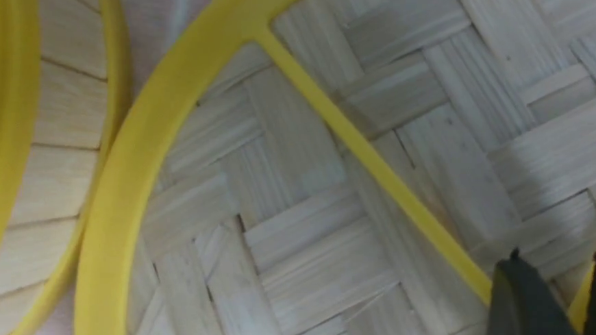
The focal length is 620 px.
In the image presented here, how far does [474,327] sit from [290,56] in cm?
7.0

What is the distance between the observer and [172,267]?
137 mm

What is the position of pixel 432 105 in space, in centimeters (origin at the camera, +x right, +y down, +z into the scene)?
(2.9, -1.3, 13.4)

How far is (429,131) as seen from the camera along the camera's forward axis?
13.3 centimetres

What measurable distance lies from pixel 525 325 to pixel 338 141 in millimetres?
56

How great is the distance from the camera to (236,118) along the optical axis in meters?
0.14

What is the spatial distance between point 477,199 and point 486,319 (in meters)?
0.03

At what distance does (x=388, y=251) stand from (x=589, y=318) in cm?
4.1

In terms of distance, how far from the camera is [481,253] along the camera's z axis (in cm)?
13.2

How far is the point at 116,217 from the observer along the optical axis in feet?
0.45

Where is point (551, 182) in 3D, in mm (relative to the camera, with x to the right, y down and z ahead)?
(56, 3, 136)

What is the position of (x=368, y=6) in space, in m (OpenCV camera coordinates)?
(0.015, -0.035, 0.133)

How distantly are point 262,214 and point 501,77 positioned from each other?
6.0 centimetres

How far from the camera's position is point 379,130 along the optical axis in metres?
0.13

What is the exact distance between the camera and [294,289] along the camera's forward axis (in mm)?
135

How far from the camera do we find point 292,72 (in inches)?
5.24

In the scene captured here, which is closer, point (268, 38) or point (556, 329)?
point (556, 329)

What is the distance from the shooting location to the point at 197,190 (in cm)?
13.7

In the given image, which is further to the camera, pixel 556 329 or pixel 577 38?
pixel 577 38
